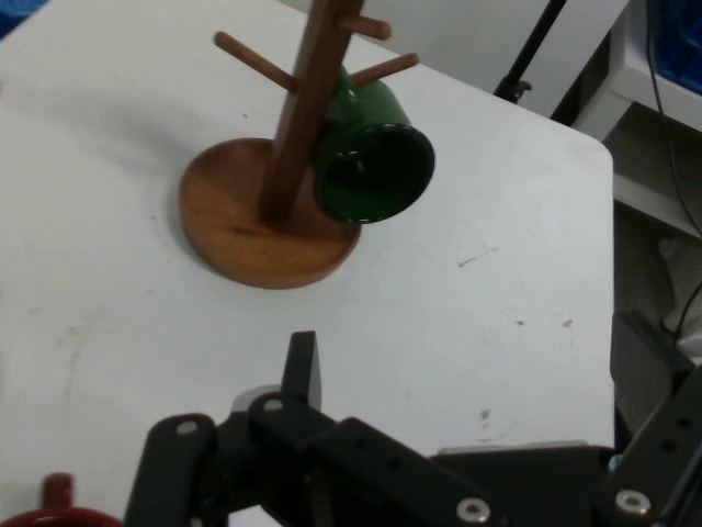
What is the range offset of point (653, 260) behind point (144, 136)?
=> about 950 millimeters
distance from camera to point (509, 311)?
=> about 559 millimeters
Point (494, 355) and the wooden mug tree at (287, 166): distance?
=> about 219 millimeters
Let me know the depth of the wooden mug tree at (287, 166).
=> about 481 millimeters
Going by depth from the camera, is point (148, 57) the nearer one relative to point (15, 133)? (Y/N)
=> N
